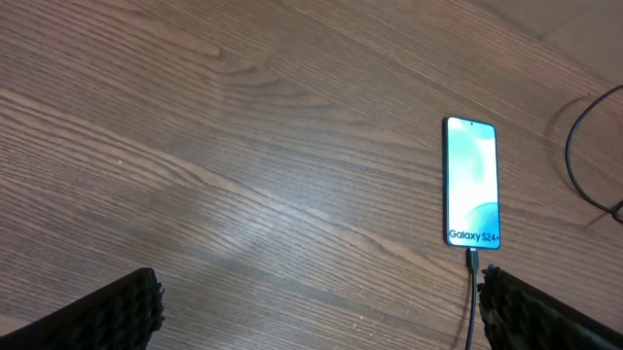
> How far does the spot at pixel column 160, row 132 lie from the point of view of this shot? Roughly is fine.
I'd say 0.29 m.
> Find the distance between the spot at pixel column 319, row 267 and the camera. Roughly is fine.
It's 0.31 m away.
> How long would a straight line from the spot at pixel column 353, row 44 to the spot at pixel column 474, row 166 be? Roughly is fine.
About 0.21 m apart.
> Estimate depth: the spot at pixel column 497, row 295. Roughly is fine.
Looks like 0.08 m.
> Say the depth of the spot at pixel column 474, row 166. Roughly is fine.
I'd estimate 0.38 m.
> In terms of distance to the camera, which is greater: the spot at pixel column 353, row 44 or the spot at pixel column 158, row 311?
The spot at pixel column 353, row 44 is more distant.
> How far back from the lens is the spot at pixel column 77, row 104? Roughly is fine.
Estimated at 0.28 m.
